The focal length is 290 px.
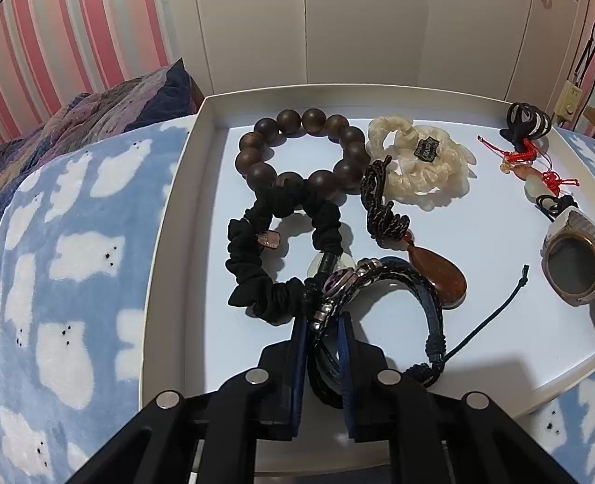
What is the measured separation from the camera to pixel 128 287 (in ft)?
0.482

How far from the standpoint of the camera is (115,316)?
13.7cm

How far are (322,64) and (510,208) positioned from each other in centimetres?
85.6

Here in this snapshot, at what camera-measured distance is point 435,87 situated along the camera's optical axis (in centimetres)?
86.5

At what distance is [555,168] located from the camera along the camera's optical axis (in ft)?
0.641

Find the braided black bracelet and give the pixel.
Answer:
[415, 290]

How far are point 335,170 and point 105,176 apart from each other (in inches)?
7.64

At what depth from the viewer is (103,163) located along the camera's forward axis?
8.64 inches

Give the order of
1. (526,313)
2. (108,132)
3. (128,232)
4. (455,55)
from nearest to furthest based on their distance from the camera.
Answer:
(526,313), (128,232), (108,132), (455,55)

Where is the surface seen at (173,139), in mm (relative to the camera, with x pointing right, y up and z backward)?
(-110, 90, -227)

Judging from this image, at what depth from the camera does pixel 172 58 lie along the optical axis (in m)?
1.201

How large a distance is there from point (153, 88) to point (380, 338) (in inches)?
43.30

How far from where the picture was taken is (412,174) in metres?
0.161

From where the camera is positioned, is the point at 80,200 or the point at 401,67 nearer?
the point at 80,200

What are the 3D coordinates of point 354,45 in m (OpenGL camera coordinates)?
(0.169, 0.632, -0.757)

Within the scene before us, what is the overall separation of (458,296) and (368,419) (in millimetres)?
92

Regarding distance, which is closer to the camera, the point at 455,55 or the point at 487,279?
the point at 487,279

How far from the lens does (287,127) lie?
0.209 m
